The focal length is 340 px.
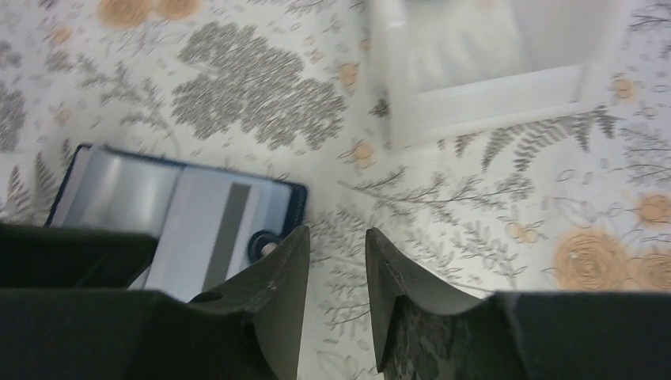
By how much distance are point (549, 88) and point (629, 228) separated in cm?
10.2

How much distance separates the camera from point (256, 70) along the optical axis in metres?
0.24

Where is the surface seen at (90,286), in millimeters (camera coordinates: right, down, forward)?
(-125, 46, 171)

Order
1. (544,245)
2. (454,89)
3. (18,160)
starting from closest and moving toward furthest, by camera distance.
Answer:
1. (454,89)
2. (544,245)
3. (18,160)

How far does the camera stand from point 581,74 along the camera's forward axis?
180 millimetres

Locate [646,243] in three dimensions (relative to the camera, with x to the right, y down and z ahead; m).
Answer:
(0.185, 0.030, 0.203)

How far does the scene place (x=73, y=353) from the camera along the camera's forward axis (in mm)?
30

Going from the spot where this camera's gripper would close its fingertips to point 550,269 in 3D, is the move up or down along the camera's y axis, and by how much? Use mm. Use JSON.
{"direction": "down", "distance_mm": 27}

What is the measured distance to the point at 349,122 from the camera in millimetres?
228

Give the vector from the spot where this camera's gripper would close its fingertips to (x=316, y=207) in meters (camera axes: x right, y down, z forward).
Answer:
(-0.014, -0.010, 0.067)

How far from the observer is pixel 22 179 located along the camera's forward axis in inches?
9.03

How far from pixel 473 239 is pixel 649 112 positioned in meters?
0.14

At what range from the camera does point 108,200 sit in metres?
0.22

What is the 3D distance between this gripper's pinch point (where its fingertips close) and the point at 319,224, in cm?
6.6

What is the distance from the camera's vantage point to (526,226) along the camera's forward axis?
0.683 feet

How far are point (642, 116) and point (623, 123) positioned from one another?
1.3cm

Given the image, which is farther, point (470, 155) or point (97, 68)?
point (97, 68)

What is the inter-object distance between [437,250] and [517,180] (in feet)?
0.22

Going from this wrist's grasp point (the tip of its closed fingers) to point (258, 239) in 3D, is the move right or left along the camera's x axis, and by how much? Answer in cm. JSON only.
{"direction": "left", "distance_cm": 4.6}

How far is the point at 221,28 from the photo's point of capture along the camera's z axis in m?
0.25

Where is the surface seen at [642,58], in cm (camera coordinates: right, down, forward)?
(20.5, -9.2, 22.9)

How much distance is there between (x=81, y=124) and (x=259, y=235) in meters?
0.16

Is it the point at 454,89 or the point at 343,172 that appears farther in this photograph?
the point at 343,172

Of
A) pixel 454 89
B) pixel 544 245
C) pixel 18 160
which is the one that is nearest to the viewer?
pixel 454 89

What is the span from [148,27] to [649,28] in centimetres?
35.5

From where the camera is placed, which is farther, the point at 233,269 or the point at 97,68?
the point at 97,68

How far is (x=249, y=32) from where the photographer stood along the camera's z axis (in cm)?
24.6
